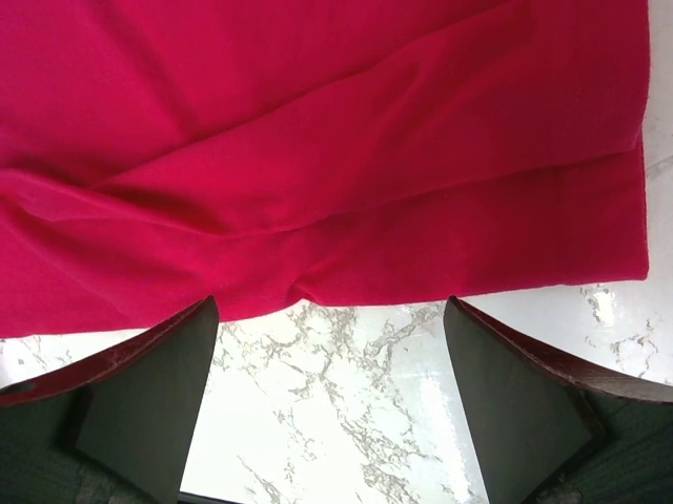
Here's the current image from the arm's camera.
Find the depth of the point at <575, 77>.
I'd say 12.2cm.
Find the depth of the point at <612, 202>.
I'd say 13.4cm.
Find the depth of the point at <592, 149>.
I'd say 12.9cm.
